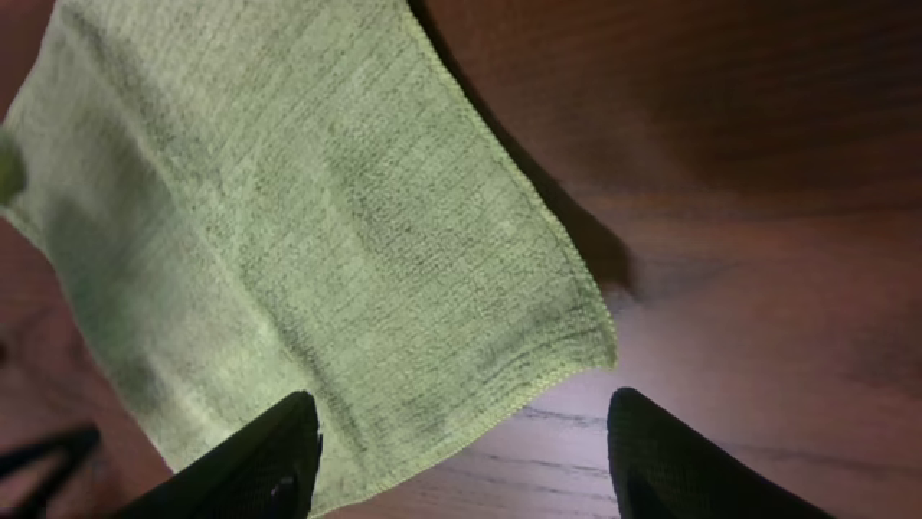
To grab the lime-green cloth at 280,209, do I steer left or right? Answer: Left.
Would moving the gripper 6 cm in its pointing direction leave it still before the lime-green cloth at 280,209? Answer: Yep.
